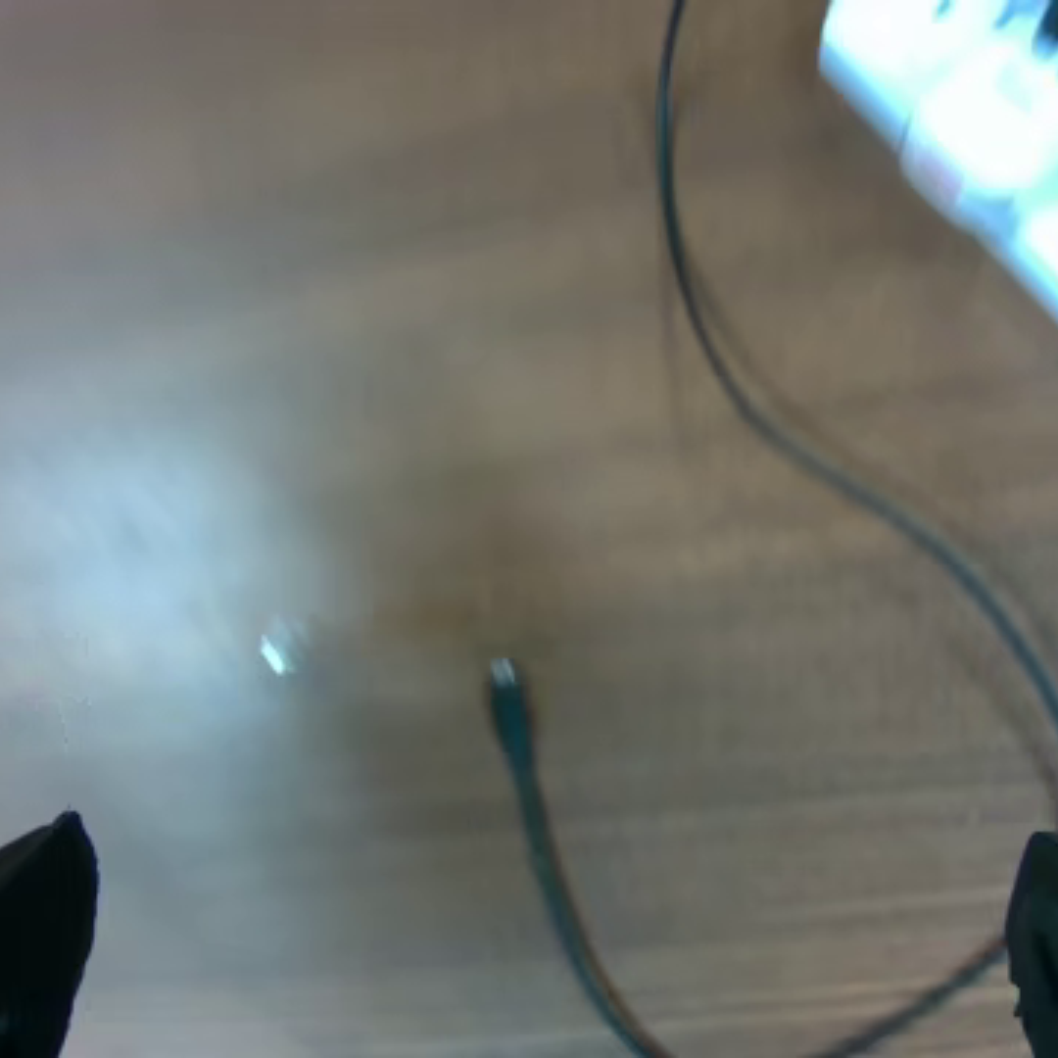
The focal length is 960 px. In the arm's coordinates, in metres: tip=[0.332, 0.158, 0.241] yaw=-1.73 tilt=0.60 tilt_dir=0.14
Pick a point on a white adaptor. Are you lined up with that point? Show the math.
White adaptor: pixel (1053, 148)
Spot straight below the gripper: (690, 721)
Offset right in the image ≈ 0.116 m
Offset up in the image ≈ 0.180 m
Image right, in the arm's axes = (cos(yaw), sin(yaw)) = (cos(-1.73), sin(-1.73)) = (-0.159, -0.987)
Image up, in the arm's axes = (-sin(yaw), cos(yaw)) = (0.987, -0.159)
Move = offset right × image right + offset up × image up = 0.116 × (-0.159, -0.987) + 0.180 × (0.987, -0.159) = (0.159, -0.143) m
Goal = tip + move = (0.332, 0.158) + (0.159, -0.143) = (0.491, 0.015) m
Length of the move = √(0.159² + (-0.143)²) = 0.214 m
Lined up (within 0.02 m)? 0.214 ≥ 0.02, so no
